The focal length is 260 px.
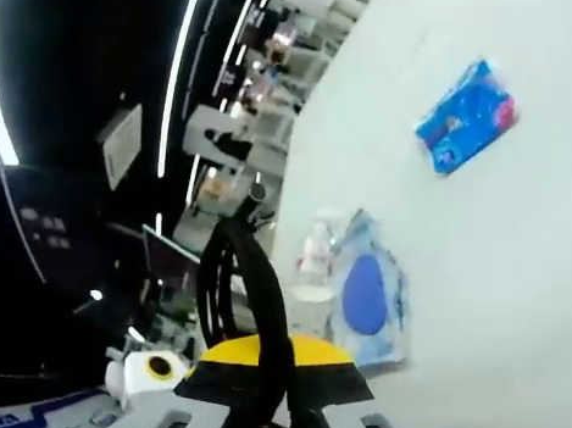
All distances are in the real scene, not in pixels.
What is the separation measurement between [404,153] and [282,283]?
42.3 cm

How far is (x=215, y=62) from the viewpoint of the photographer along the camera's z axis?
178.99 inches

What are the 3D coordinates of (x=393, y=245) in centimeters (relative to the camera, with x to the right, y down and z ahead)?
(13.4, 4.0, 30.1)

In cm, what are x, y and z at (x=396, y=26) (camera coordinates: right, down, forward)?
(27.0, -44.1, 44.9)

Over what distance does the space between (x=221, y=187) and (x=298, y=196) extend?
437.0cm

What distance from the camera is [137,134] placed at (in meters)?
3.028

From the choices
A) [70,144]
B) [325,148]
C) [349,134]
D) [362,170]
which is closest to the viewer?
[362,170]

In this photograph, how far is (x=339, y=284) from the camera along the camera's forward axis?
1.196 ft

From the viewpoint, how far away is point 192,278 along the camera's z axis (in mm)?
728

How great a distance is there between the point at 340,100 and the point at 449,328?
64.9cm

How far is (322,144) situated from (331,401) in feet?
2.261

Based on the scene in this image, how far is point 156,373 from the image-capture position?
17.3 centimetres

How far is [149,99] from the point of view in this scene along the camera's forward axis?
3.415 metres

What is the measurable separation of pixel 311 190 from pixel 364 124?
233 millimetres

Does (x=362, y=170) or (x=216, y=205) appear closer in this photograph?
(x=362, y=170)

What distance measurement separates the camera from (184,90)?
455.5cm

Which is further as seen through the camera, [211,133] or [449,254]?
[211,133]

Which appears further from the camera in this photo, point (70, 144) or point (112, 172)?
point (112, 172)

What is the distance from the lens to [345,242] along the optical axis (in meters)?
0.376

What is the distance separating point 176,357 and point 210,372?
0.175 metres

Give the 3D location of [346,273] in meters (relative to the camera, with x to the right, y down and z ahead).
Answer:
(0.088, 0.086, 0.356)

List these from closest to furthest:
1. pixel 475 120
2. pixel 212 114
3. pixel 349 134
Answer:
pixel 475 120 < pixel 349 134 < pixel 212 114

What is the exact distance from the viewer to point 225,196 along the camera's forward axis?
4939 millimetres
